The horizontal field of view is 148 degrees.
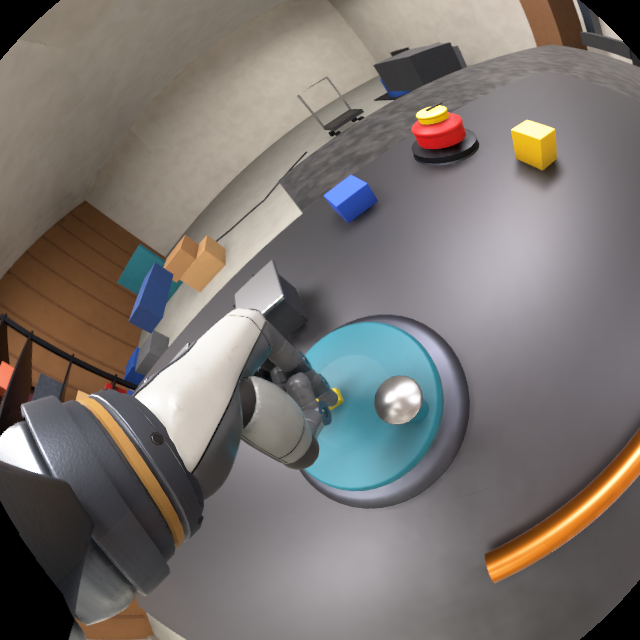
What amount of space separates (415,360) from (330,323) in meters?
0.13

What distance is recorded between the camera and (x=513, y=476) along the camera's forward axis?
4.64 inches

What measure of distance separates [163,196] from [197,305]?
17.356 feet

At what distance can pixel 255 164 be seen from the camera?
17.448 feet

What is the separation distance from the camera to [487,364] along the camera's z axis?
17.1 centimetres

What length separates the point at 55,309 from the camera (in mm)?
2760

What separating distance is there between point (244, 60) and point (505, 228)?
773.5 cm

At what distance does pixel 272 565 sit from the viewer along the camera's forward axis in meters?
0.18

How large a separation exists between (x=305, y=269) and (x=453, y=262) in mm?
214

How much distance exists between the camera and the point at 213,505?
0.26m

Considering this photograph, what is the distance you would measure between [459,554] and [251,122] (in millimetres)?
7676

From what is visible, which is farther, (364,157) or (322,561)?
(364,157)

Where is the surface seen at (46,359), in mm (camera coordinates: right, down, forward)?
(-4509, 651, 2248)

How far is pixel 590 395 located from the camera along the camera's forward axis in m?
0.10

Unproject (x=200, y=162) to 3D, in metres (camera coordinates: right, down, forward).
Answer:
(-3.324, -4.381, 5.385)

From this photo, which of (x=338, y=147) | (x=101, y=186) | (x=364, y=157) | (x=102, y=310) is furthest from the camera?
(x=101, y=186)

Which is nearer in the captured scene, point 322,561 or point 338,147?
point 322,561

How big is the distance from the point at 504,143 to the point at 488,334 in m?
0.33

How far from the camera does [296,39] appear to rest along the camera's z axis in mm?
3487

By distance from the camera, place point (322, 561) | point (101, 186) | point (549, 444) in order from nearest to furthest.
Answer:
point (549, 444), point (322, 561), point (101, 186)

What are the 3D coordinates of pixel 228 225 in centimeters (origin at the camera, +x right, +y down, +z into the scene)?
(-152.4, -157.4, 374.4)

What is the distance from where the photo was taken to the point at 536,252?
17.4 centimetres
